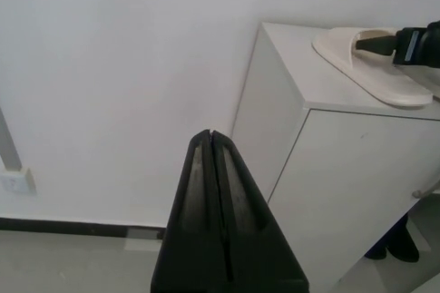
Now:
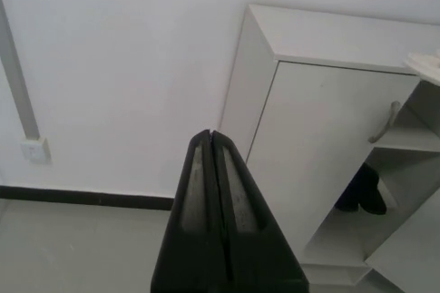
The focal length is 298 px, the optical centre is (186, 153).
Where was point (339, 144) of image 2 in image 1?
[377, 198]
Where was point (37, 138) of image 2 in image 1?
[19, 169]
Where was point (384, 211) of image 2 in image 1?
[416, 259]
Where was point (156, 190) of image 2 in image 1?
[155, 219]
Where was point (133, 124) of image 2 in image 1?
[127, 154]
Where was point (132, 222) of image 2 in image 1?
[128, 256]
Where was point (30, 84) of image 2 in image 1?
[6, 111]
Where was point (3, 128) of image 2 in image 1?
out of view
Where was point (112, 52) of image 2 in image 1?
[99, 75]
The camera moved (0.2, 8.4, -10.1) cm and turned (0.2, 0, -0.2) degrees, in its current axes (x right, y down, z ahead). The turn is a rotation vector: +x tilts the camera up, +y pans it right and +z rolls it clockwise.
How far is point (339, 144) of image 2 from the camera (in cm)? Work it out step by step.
Match in image 1: (377, 198)
Lens distortion: small
With the camera's turn undone = (377, 198) rotated by (-0.2, 0, 0.2) degrees = (377, 200)
Shift in y = 200 - 144 = 56 px
Pixels from centre = 200 - 153 = 47 px
Depth = (focal length * move down - pixels from centre * move ahead) / shift = (298 * 8.4 - 47 * (-10.1)) / 56 = (2503.2 - (-474.7)) / 56 = 2977.9 / 56 = 53.2 cm
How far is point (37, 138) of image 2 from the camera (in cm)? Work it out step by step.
Match in image 1: (19, 169)
Lens distortion: small
With the camera's turn undone = (19, 169) rotated by (-0.2, 0, 0.2) degrees = (19, 169)
Shift in y = 169 - 138 = 31 px
Pixels from centre = 169 - 153 = 16 px
Depth = (focal length * move down - pixels from centre * move ahead) / shift = (298 * 8.4 - 16 * (-10.1)) / 31 = (2503.2 - (-161.6)) / 31 = 2664.8 / 31 = 86.0 cm
